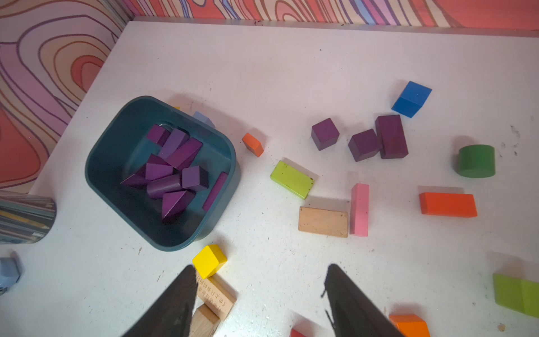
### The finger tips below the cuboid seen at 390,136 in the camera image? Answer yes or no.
Yes.

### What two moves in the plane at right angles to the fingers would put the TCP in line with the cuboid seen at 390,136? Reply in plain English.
187 mm right and 4 mm up to line up with the cuboid seen at 390,136.

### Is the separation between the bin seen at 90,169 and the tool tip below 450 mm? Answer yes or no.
Yes

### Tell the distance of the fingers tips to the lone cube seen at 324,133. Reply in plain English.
Estimated at 231 mm.

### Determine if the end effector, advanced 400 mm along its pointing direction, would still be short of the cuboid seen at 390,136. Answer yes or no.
No

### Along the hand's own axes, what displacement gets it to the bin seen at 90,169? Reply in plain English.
In the gripper's frame, the offset from the fingertips to the bin seen at 90,169 is 281 mm left, 52 mm down and 210 mm forward.

